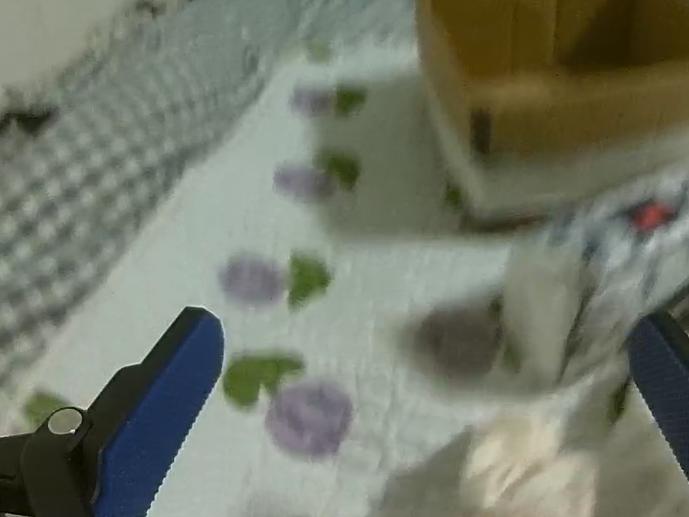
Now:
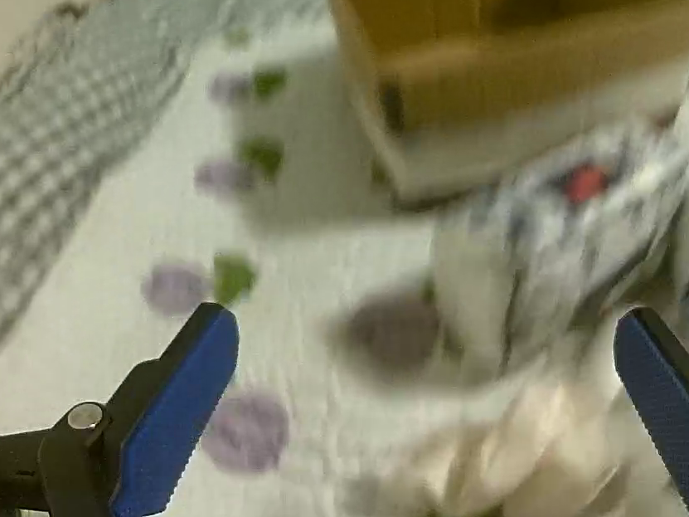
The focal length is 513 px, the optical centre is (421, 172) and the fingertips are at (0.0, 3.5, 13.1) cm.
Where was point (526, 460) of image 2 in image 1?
[567, 465]
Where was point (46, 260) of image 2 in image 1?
[125, 238]
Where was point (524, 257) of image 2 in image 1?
[594, 276]
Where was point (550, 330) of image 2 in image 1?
[607, 347]
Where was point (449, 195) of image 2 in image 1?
[519, 219]
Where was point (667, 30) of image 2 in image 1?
out of view
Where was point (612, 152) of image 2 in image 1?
[673, 191]
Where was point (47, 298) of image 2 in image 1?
[124, 273]
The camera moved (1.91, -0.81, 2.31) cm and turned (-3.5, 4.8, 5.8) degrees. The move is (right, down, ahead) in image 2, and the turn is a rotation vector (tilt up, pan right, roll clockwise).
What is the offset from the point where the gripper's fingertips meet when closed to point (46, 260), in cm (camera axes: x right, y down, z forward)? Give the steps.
In image 1: (125, 238)
Lens distortion: too large to triangulate
Estimated depth ≈ 23.6 cm
Right of the camera ≈ -21.8 cm
Down from the camera ≈ 5.1 cm
From the fingertips = (right, down, depth) − fingertips = (-21.8, 5.1, 23.6) − (0.0, 3.5, 13.1) = (-21.8, 1.6, 10.5) cm
Would closing now pinch that exact spot? no
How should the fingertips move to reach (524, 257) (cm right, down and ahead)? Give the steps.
In image 1: (594, 276)
Lens distortion: small
Without the rotation = (594, 276) rotated by (3.5, -4.8, -5.8) degrees = (554, 226)
Shift in y = 226 − 257 = -31 px
Pixels from centre = 226 − 172 = 54 px
Depth = (focal length × move down − pixels from centre × move ahead) / shift = (513 × (-0.81) − 54 × 2.31) / (-31) = (-415.53 − 124.74) / (-31) = -540.27 / (-31) = 17.4 cm
Right of the camera = (x − centre x) × depth / focal length = (524 − 421) × 17.4 / 513 = 3.5 cm
Down from the camera = (y − centre y) × depth / focal length = (257 − 172) × 17.4 / 513 = 2.9 cm
From the fingertips = (right, down, depth) − fingertips = (3.5, 2.9, 17.4) − (0.0, 3.5, 13.1) = (3.5, -0.6, 4.3) cm
Would closing now pinch that exact spot? no
